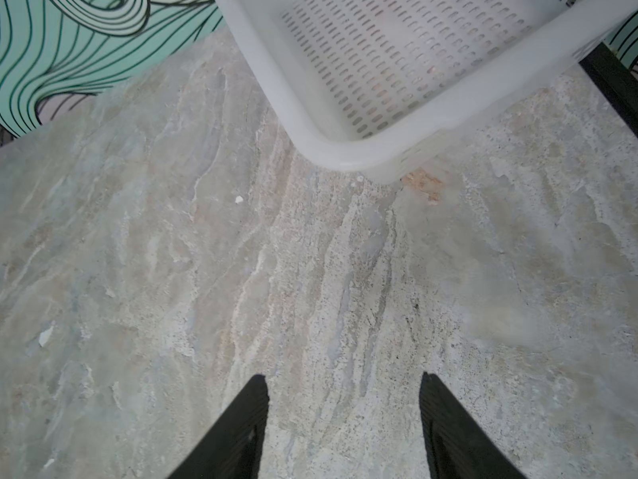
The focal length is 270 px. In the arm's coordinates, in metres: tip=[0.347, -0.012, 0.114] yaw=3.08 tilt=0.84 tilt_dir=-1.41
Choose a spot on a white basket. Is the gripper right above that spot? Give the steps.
White basket: pixel (380, 77)
Spot straight below the gripper: (372, 366)
Error right in the picture ≈ 0.020 m
Error up in the picture ≈ 0.235 m
Picture right, in the arm's axes = (cos(yaw), sin(yaw)) = (cos(3.08), sin(3.08)) = (-0.998, 0.062)
Picture up, in the arm's axes = (-sin(yaw), cos(yaw)) = (-0.062, -0.998)
Move = error right × picture right + error up × picture up = 0.020 × (-0.998, 0.062) + 0.235 × (-0.062, -0.998) = (-0.035, -0.233) m
Target = tip + move = (0.347, -0.012) + (-0.035, -0.233) = (0.312, -0.245) m
Distance to move = √((-0.035)² + (-0.233)²) = 0.236 m
Lined up (within 0.02 m)? 0.236 ≥ 0.02, so no
